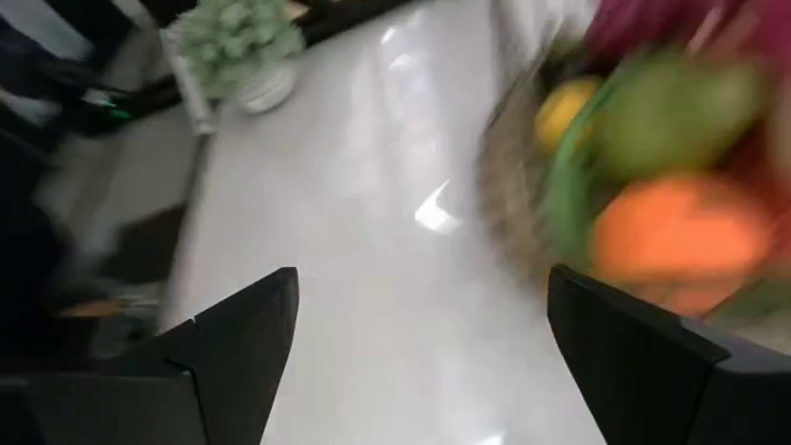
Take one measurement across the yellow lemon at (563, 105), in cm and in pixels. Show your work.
True size ≈ 5.9 cm
Edge pixels: (539, 140), (583, 78)
Apparent size = √((583 − 539)² + (140 − 78)²) = 76 px
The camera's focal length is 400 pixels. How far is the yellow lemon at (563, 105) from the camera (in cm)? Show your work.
Depth = focal length × true size ÷ apparent size = 400 × 5.9 ÷ 76 = 31.1 cm
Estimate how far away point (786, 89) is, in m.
0.171
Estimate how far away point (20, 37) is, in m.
0.567
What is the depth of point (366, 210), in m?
0.386
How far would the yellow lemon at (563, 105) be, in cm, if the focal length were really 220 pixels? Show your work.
Depth = focal length × true size ÷ apparent size = 220 × 5.9 ÷ 76 = 17.1 cm
